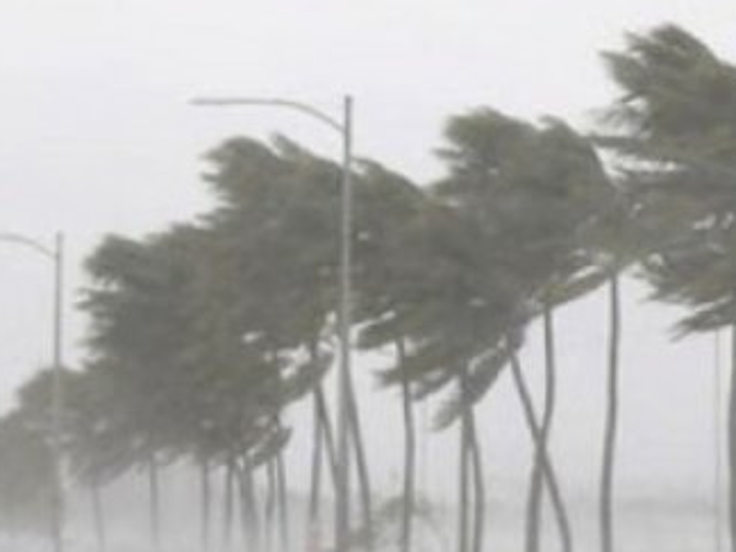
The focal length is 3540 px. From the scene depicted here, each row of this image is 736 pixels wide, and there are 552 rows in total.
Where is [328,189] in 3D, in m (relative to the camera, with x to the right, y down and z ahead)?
(-0.77, -1.67, 68.46)

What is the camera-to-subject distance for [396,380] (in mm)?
64470

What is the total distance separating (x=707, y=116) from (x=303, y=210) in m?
21.1

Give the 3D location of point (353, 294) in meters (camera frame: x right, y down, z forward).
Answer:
(-0.26, 0.32, 62.11)

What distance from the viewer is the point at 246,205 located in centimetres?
7077

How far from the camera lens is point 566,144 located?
57969mm

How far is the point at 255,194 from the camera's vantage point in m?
70.8

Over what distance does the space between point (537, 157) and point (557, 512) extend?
287 inches

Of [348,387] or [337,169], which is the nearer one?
[348,387]

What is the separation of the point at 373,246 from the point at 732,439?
15.2m

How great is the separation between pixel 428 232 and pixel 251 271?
1044 centimetres

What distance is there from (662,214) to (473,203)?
9.73 meters

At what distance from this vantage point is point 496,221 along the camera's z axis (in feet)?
197

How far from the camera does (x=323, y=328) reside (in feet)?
233

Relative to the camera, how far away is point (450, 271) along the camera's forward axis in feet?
200

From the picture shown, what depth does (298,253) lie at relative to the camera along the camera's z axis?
6868 centimetres

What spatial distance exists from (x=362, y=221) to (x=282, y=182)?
5579mm

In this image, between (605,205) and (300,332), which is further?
(300,332)

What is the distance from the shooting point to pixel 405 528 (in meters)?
72.7

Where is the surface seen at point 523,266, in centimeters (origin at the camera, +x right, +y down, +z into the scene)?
(263, -15, 5989)
